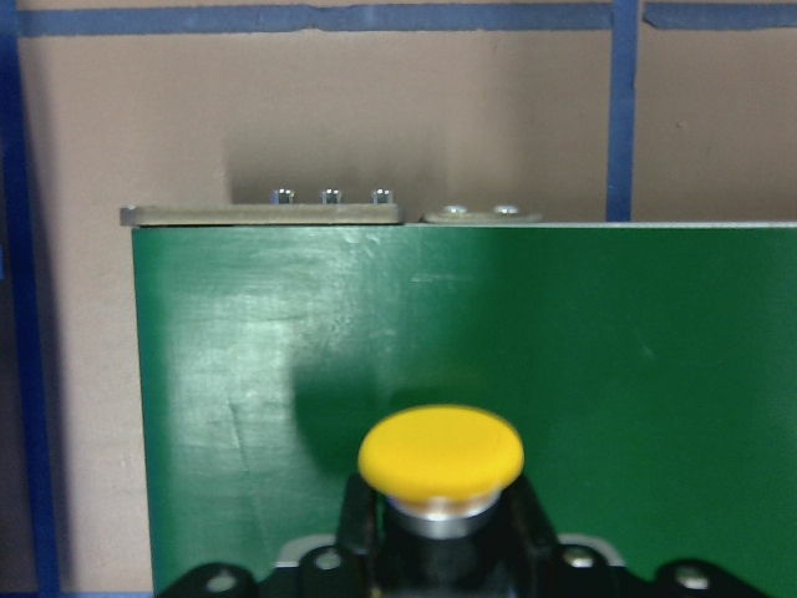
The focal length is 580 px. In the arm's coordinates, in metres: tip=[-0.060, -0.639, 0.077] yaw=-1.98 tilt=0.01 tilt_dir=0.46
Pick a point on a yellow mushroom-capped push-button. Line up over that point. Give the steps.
Yellow mushroom-capped push-button: pixel (450, 454)
Where the gripper would land: (446, 507)
Error right in the picture: about -0.001 m
Error up in the picture: about 0.022 m
Picture right, in the arm's axes = (cos(yaw), sin(yaw)) = (cos(-1.98), sin(-1.98)) = (-0.398, -0.917)
Picture up, in the arm's axes = (-sin(yaw), cos(yaw)) = (0.917, -0.398)
Move = error right * picture right + error up * picture up = -0.001 * (-0.398, -0.917) + 0.022 * (0.917, -0.398) = (0.021, -0.008) m
Goal = tip + move = (-0.060, -0.639) + (0.021, -0.008) = (-0.039, -0.647) m
Length of the move = sqrt(0.021^2 + (-0.008)^2) = 0.022 m
Lined up before moving (within 0.02 m)? 0.022 >= 0.02, so no
